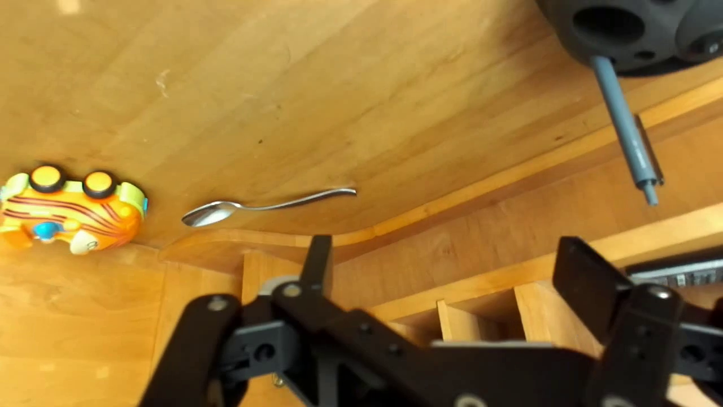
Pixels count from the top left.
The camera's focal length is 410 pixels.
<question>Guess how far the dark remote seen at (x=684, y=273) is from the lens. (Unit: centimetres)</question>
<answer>29.4 cm</answer>
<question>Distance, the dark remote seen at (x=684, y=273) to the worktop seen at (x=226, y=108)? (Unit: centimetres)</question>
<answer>37.9 cm</answer>
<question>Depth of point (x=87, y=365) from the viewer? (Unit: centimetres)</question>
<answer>48.9 cm</answer>
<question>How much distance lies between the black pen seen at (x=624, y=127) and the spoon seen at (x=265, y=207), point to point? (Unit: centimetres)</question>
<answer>39.3 cm</answer>
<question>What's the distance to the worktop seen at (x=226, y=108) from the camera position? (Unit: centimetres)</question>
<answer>36.4 cm</answer>
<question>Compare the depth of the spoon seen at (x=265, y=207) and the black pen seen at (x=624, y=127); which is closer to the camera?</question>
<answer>The black pen</answer>
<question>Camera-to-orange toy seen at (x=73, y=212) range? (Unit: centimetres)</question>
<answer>40.6 cm</answer>
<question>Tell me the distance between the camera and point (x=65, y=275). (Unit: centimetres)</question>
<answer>50.1 cm</answer>
